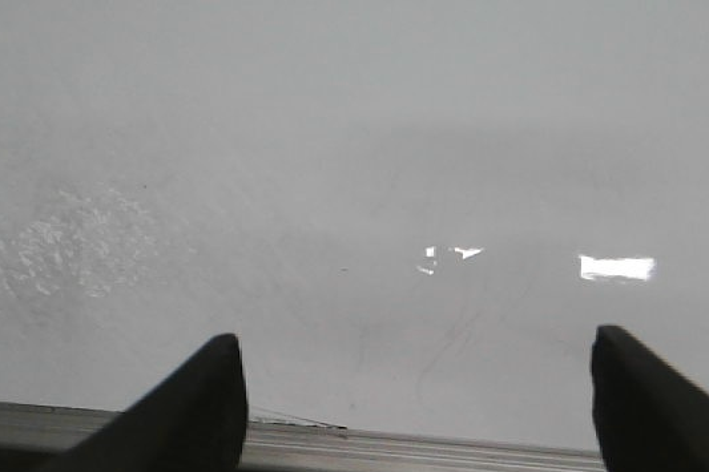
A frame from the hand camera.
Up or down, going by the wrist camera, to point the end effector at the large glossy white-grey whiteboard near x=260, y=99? Up
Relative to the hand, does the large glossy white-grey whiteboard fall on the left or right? Left
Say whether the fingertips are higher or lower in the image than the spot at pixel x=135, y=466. Higher
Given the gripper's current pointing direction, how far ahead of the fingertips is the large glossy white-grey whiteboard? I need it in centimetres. 19.0 cm
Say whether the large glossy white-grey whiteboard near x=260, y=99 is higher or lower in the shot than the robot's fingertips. Higher
